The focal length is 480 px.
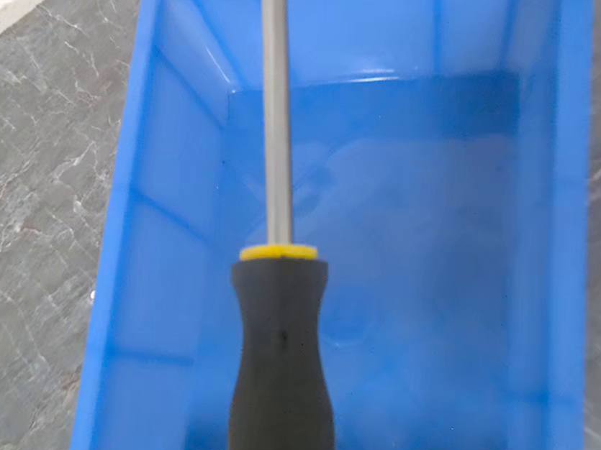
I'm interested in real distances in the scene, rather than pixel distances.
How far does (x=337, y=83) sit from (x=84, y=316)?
14.7cm

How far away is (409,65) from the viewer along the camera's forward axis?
7.56 inches

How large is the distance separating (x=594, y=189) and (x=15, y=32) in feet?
0.96

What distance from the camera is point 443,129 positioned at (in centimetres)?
19.1

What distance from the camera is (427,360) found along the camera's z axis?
0.17 m

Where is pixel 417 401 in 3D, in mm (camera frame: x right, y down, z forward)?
(41, 59, 165)

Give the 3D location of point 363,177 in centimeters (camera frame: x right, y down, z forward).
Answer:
(2.5, -1.6, 19.4)

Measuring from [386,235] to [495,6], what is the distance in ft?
0.25

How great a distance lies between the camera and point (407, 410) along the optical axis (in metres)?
0.17

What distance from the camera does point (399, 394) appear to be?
0.17 m

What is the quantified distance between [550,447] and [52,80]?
26.9 centimetres

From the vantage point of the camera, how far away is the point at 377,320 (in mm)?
177

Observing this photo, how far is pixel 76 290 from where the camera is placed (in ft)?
0.72

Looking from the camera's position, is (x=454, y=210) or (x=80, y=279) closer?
(x=454, y=210)

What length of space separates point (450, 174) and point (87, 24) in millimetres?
201

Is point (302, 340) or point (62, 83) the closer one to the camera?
point (302, 340)

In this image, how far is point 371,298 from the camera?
180 millimetres

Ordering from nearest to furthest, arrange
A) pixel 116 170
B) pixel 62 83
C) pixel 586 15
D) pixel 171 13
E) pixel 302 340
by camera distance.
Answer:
pixel 302 340 < pixel 586 15 < pixel 116 170 < pixel 171 13 < pixel 62 83

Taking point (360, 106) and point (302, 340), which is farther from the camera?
point (360, 106)

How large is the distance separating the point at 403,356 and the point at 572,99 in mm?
92

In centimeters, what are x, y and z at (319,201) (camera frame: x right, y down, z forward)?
(0.7, -0.8, 19.6)

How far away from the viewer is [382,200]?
0.622 feet

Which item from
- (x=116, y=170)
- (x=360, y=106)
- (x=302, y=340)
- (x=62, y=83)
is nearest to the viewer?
(x=302, y=340)
